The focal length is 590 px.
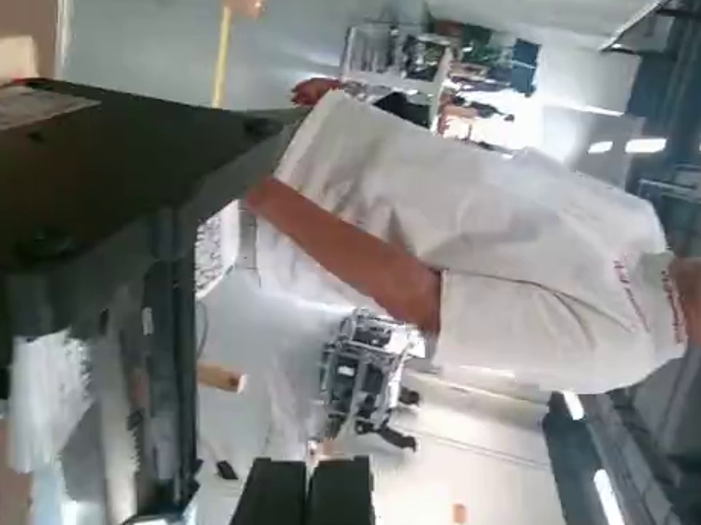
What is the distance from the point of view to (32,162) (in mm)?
224

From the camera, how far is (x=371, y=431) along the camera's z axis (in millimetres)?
6525

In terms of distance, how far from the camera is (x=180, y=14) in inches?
82.51

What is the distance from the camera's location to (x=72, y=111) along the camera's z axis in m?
0.287

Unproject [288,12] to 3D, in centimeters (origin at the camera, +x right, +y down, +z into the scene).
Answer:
(-30.9, -124.7, 303.3)

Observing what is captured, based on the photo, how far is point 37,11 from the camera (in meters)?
0.463

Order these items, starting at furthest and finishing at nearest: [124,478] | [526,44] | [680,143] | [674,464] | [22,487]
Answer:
[526,44] → [680,143] → [674,464] → [22,487] → [124,478]

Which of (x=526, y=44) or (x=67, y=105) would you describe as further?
(x=526, y=44)

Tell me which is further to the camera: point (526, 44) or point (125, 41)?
point (526, 44)

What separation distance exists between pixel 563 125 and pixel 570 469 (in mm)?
3749

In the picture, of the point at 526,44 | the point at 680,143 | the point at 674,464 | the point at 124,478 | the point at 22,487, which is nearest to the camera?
the point at 124,478

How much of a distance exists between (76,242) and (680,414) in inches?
202.38

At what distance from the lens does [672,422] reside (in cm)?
463.0

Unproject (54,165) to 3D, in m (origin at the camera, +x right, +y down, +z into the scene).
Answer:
(-0.112, -0.037, 0.224)

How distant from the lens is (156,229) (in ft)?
0.653

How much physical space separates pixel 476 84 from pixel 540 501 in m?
4.492

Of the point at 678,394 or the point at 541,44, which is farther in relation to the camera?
the point at 541,44

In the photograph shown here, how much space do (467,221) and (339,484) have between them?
3.013 feet

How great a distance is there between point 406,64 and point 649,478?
4.076 meters

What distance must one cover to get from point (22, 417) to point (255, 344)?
3.668 metres

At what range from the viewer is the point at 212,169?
24.0 cm

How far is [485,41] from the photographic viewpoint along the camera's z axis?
6.383 m

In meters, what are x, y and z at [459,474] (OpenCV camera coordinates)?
(1.187, 2.313, 6.274)
